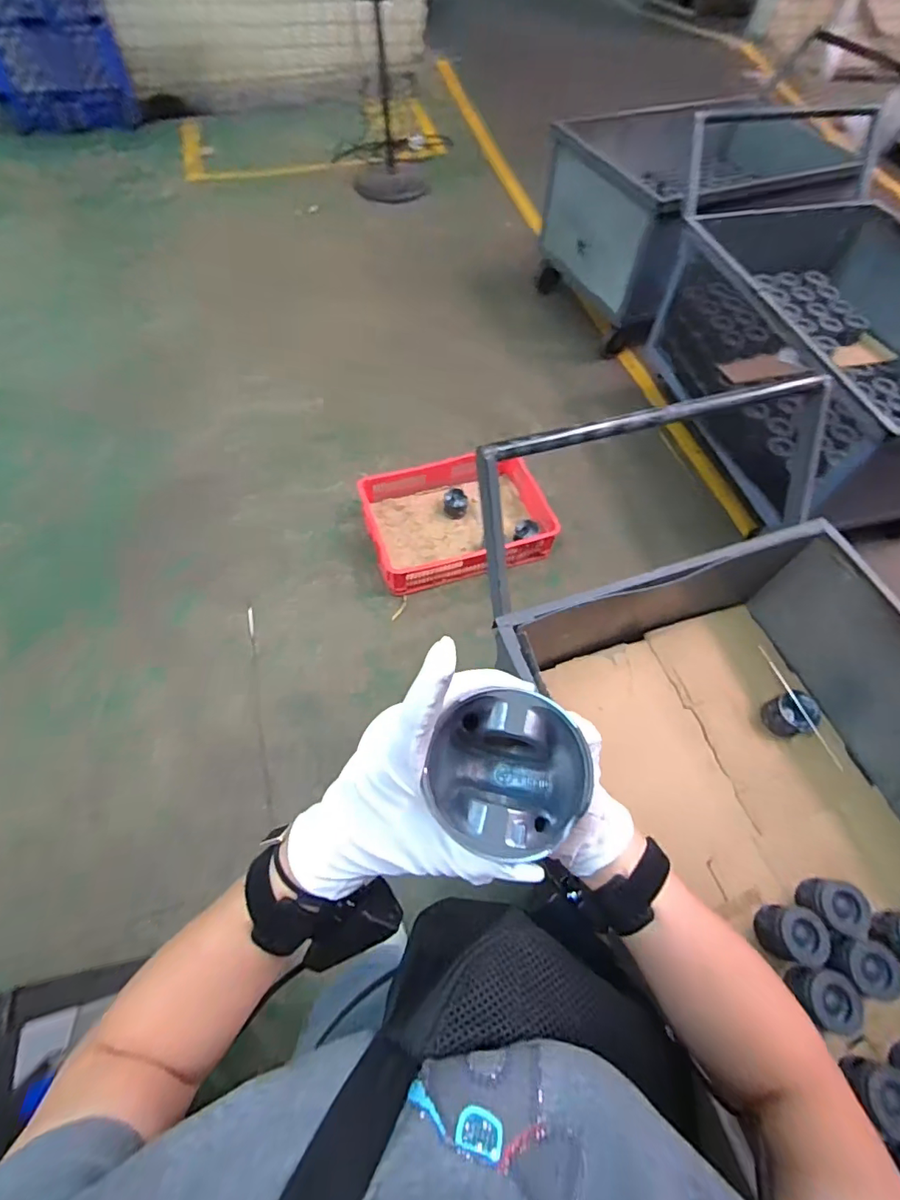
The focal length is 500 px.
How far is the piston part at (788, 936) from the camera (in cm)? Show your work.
Endpoints: (755, 936), (830, 936)
Physical size: about 13.6 cm
Size in the image = 830 - 755 = 75 px
Depth = focal length * physical size / size in the image = 500 * 13.6 / 75 = 90.7 cm
